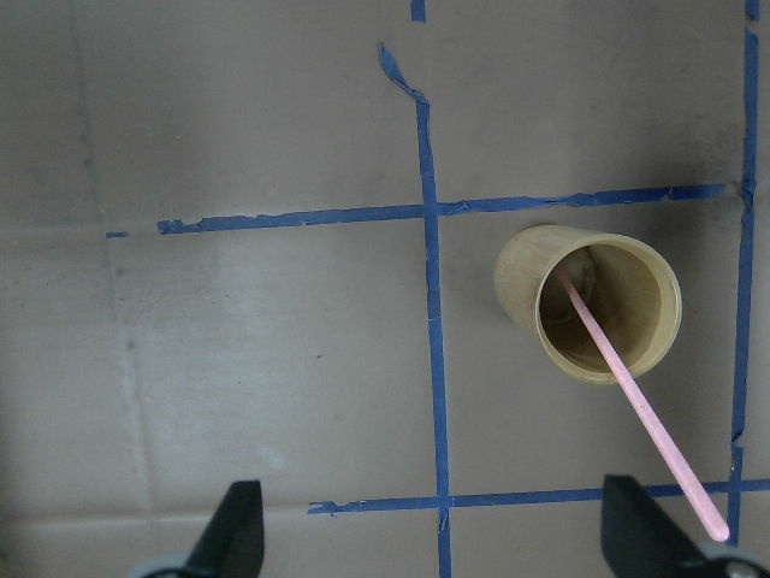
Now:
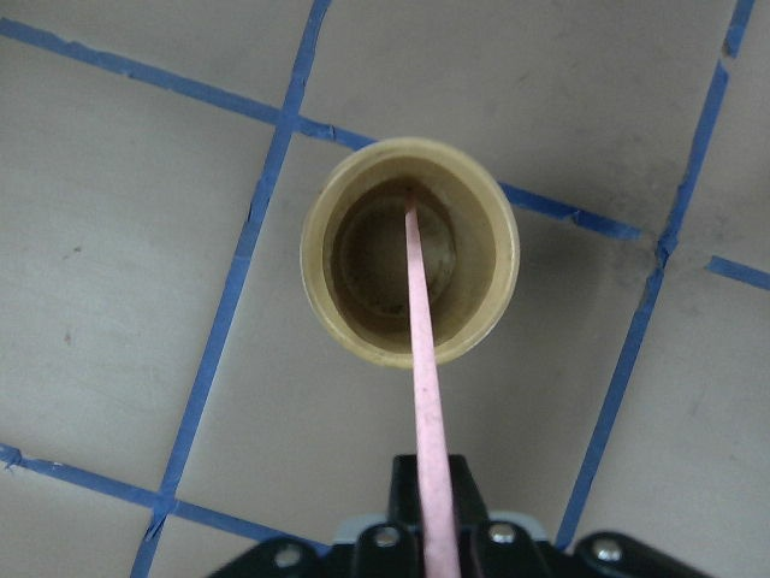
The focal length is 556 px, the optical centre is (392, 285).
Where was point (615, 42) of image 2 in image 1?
[657, 48]
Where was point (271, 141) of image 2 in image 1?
[424, 229]
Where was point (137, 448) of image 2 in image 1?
[412, 472]
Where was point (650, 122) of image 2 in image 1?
[705, 99]
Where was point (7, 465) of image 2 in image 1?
[331, 514]
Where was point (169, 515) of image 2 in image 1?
[450, 509]
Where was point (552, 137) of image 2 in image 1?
[632, 142]
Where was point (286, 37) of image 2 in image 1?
[407, 149]
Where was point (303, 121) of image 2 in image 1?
[442, 205]
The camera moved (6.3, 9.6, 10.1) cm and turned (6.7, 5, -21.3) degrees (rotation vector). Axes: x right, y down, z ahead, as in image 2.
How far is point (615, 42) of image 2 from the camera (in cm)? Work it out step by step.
In image 1: (657, 48)
Lens distortion: small
With the camera's turn undone = (657, 48) rotated by (-6.7, -5, 21.3) degrees = (644, 222)
Disparity in y = 222 - 42 = 180 px
Pixels from centre = 222 - 285 = -63 px
Depth = (focal length * move down - pixels from centre * move ahead) / disparity = (556 * 9.6 - (-63) * 10.1) / 180 = (5337.6 - (-636.3)) / 180 = 5973.9 / 180 = 33.2 cm
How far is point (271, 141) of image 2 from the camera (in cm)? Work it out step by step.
In image 1: (424, 229)
Lens distortion: small
With the camera's turn undone = (424, 229) rotated by (-6.7, -5, 21.3) degrees = (383, 299)
Disparity in y = 299 - 141 = 158 px
Pixels from centre = 299 - 285 = 14 px
Depth = (focal length * move down - pixels from centre * move ahead) / disparity = (556 * 9.6 - 14 * 10.1) / 158 = (5337.6 - 141.4) / 158 = 5196.2 / 158 = 32.9 cm
